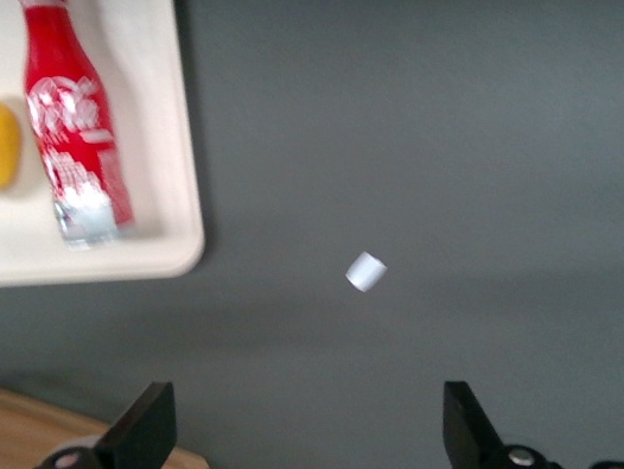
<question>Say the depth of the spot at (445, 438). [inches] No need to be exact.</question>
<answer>5in</answer>
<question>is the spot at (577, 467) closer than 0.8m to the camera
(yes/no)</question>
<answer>yes</answer>
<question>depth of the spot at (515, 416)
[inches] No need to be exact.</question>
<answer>16in</answer>
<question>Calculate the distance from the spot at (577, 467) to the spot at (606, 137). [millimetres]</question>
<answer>316mm</answer>
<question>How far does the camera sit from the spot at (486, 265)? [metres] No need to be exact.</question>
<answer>0.38m</answer>
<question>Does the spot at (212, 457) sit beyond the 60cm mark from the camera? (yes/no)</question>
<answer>no</answer>
